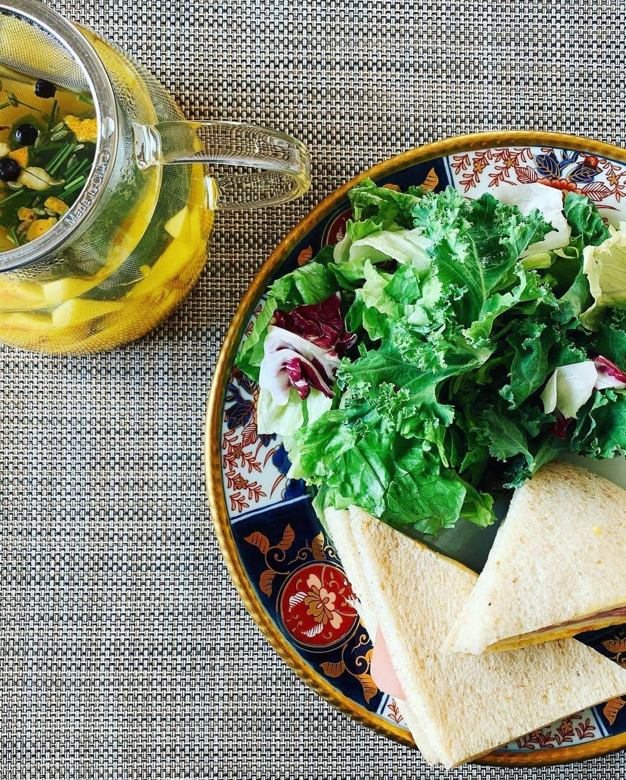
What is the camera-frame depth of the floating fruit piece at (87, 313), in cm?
56.5
